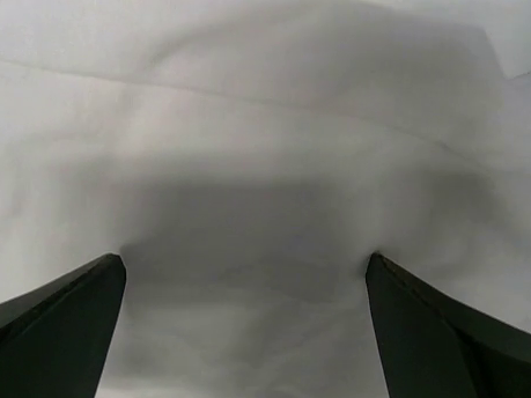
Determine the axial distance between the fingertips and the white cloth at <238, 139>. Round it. 2 cm from the fingertips.
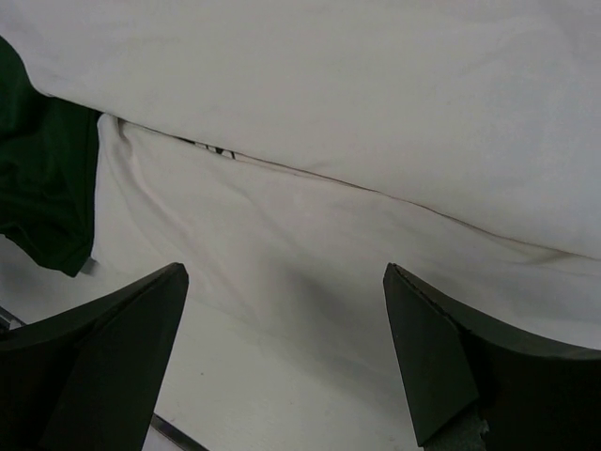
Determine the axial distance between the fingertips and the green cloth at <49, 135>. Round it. 16 cm from the fingertips.
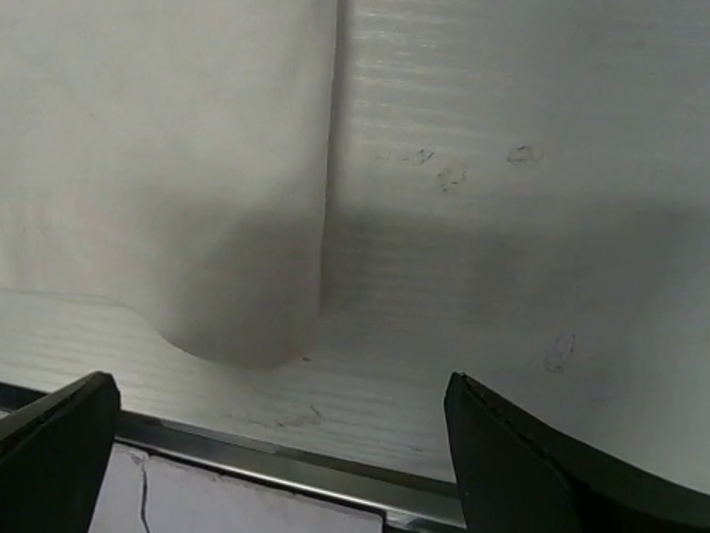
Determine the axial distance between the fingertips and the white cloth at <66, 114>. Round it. 5 cm from the fingertips.
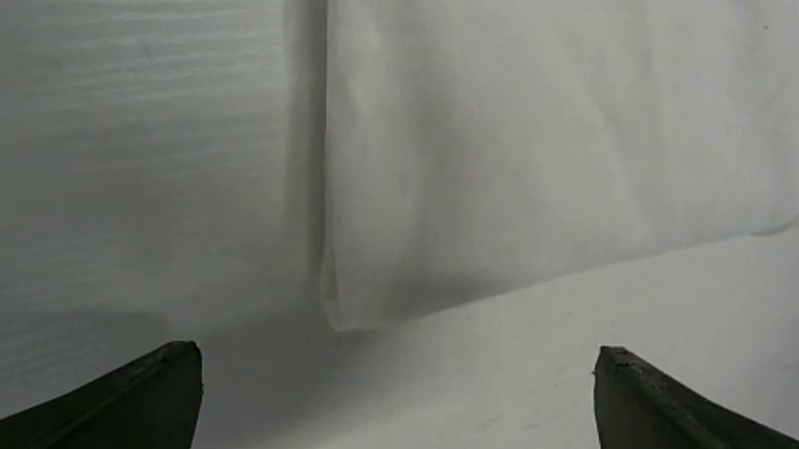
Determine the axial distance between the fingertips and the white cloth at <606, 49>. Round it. 8 cm from the fingertips.
